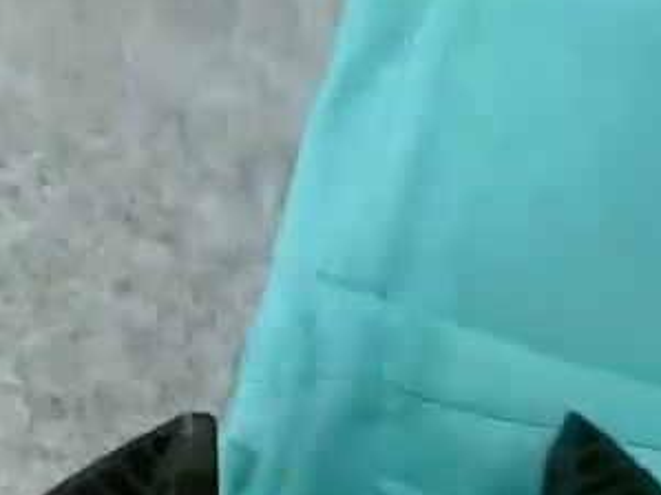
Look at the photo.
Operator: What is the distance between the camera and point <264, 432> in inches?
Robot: 6.0
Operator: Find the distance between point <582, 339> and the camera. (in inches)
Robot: 6.1
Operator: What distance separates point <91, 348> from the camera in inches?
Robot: 6.2
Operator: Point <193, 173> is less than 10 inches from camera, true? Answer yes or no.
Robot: yes
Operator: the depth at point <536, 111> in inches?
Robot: 5.7
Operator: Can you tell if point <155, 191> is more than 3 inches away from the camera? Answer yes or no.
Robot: yes
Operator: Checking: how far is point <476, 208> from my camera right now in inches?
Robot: 5.8
